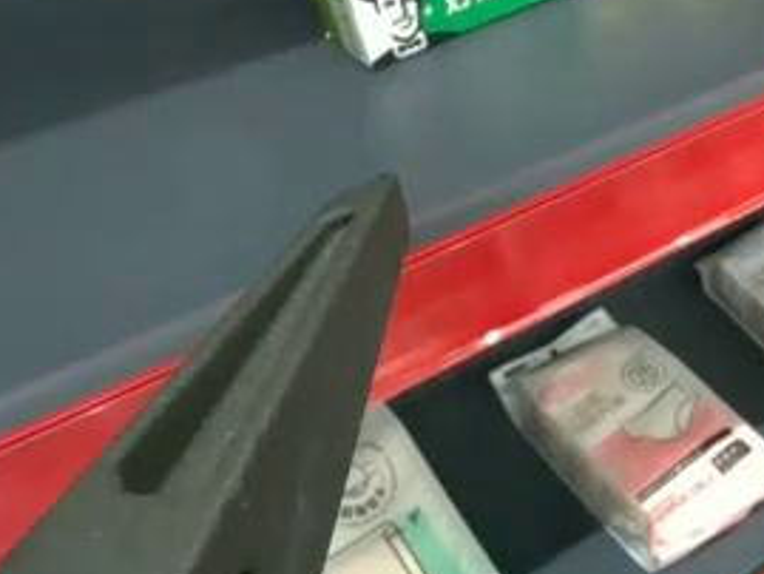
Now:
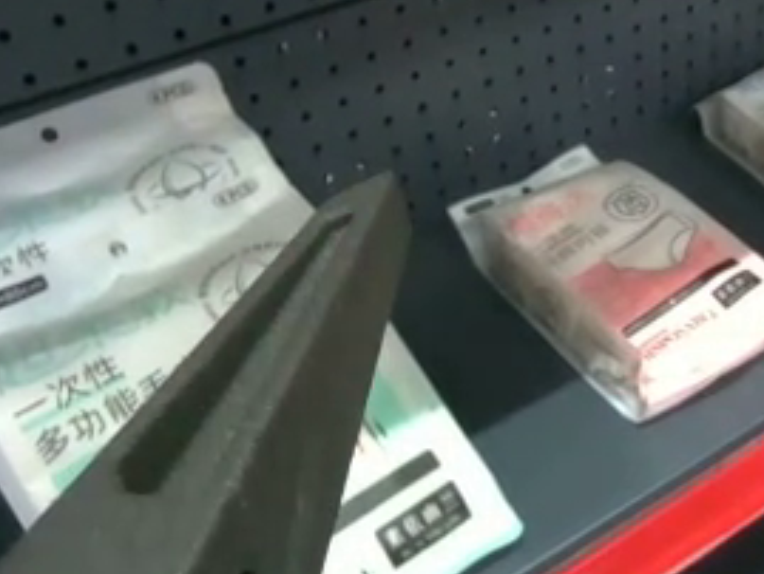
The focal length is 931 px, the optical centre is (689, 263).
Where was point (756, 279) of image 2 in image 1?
[747, 448]
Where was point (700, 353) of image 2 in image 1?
[700, 516]
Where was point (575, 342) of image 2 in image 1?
[598, 499]
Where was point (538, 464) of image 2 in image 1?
out of view
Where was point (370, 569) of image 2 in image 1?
out of view
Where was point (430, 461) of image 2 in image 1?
out of view
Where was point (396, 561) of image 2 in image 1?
out of view
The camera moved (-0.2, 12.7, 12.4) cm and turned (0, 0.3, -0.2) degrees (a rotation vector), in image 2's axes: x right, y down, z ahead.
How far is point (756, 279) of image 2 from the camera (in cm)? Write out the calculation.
Same point in image 1: (747, 448)
Lens distortion: small
Corrected for the turn = (747, 448) rotated by (0, -0.3, 0.2) degrees = (741, 448)
Shift in y = 448 - 279 = 169 px
Pixels from centre = 448 - 263 = 185 px
Depth = (focal length * move down - pixels from centre * move ahead) / shift = (931 * 12.7 - 185 * 12.4) / 169 = (11823.7 - 2294) / 169 = 9529.7 / 169 = 56.4 cm
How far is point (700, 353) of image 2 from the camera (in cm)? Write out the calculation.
Same point in image 1: (700, 516)
Lens distortion: small
Corrected for the turn = (700, 516) rotated by (0, -0.3, 0.2) degrees = (694, 516)
Shift in y = 516 - 353 = 163 px
Pixels from centre = 516 - 263 = 253 px
Depth = (focal length * move down - pixels from centre * move ahead) / shift = (931 * 12.7 - 253 * 12.4) / 163 = (11823.7 - 3137.2) / 163 = 8686.5 / 163 = 53.3 cm
